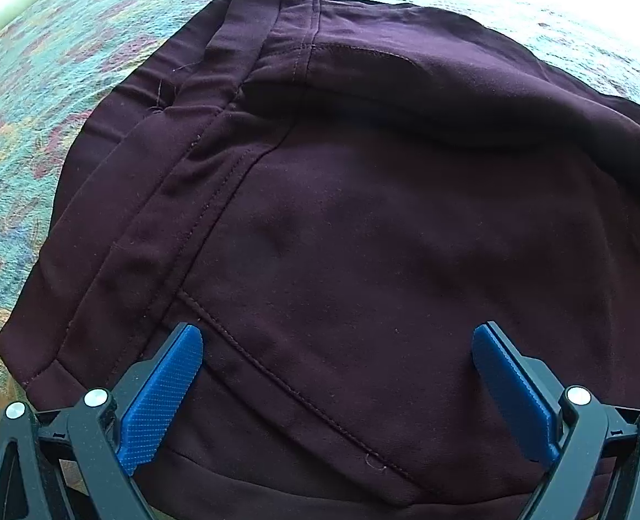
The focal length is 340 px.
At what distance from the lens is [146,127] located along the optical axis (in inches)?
5.93

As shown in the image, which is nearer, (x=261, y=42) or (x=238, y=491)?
(x=238, y=491)

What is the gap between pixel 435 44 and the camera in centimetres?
18.1

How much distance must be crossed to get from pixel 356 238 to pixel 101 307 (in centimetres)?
10.4

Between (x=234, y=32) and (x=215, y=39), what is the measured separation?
0.050 feet

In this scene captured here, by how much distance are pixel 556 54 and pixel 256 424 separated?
15.85 inches

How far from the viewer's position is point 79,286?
11.3 cm

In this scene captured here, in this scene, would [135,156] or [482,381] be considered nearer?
[482,381]

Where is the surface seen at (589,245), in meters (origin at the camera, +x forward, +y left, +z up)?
(0.118, -0.123, 0.004)

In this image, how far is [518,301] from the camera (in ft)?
0.376

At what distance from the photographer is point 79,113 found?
0.191 metres

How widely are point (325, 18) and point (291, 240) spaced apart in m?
0.190

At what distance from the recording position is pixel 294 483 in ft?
0.307

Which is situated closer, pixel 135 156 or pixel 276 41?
pixel 135 156

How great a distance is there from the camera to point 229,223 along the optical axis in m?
0.130

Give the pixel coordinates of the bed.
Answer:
[5, 148]

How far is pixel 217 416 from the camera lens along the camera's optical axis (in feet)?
0.335

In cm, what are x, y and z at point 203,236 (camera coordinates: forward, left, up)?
(12.7, 4.6, 0.9)

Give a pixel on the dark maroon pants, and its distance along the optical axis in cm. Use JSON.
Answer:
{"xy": [390, 216], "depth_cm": 13.2}
